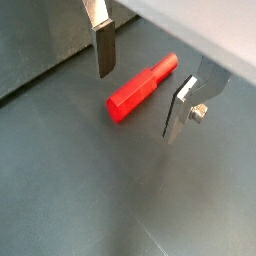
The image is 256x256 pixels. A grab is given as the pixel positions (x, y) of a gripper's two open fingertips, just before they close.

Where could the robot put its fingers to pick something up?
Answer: [[115, 87], [148, 123]]

